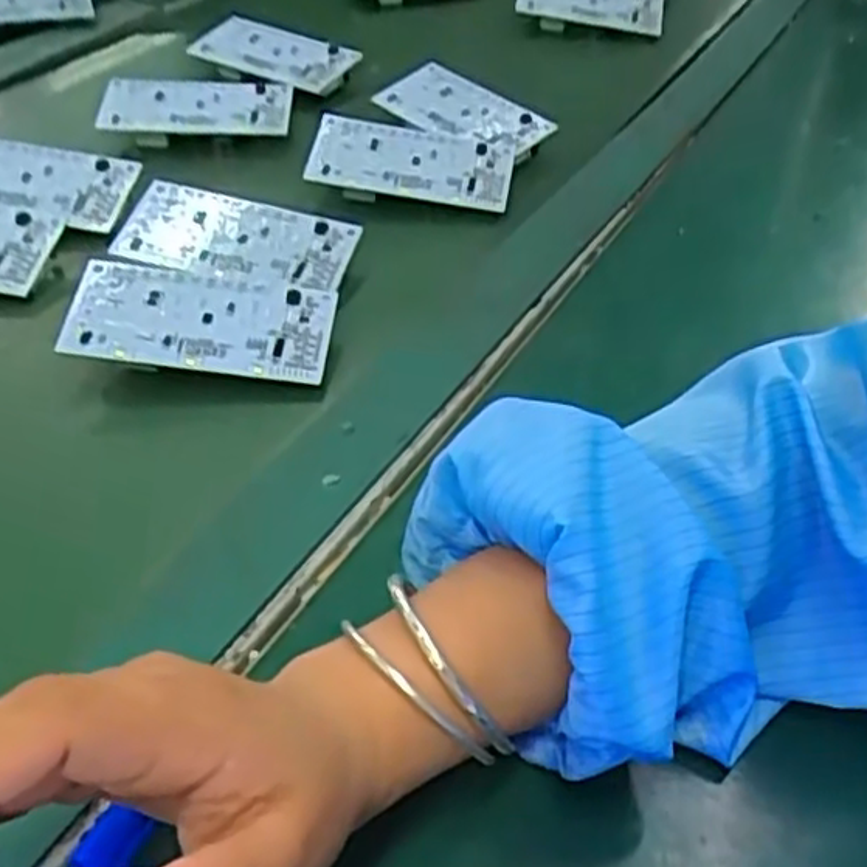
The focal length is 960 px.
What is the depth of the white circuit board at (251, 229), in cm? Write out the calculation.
Edge pixels: (127, 217), (347, 267)
Actual size ≈ 11.5 cm
Apparent size = √((347 - 127)² + (267 - 217)²) = 226 px
Depth = focal length · actual size / apparent size = 960 · 11.5 / 226 = 48.8 cm
